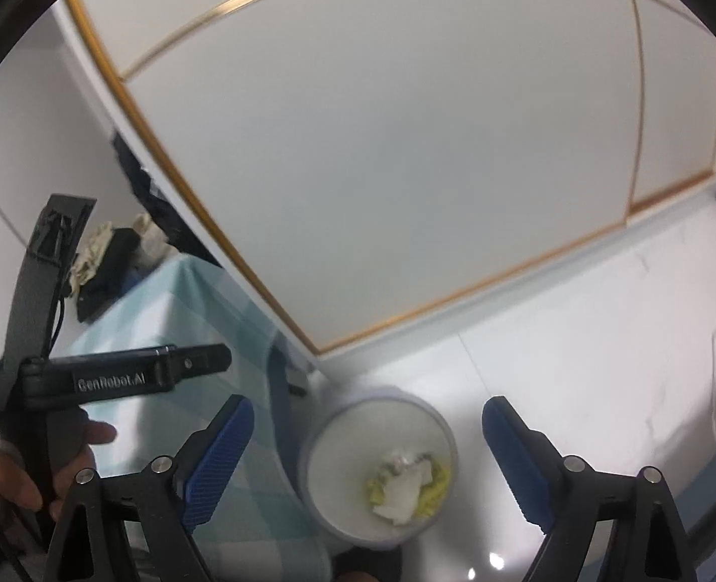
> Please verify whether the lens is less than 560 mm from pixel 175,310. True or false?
True.
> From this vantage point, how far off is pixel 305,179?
35 cm.
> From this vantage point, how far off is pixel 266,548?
23 cm.
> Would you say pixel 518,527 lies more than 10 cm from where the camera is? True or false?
True.
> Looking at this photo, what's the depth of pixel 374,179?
37 cm.
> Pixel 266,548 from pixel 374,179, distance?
45 cm.
